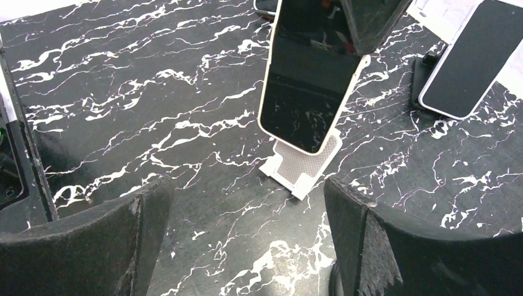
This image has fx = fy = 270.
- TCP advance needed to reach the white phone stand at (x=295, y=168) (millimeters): 113
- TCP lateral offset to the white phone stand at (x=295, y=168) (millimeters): 50 right
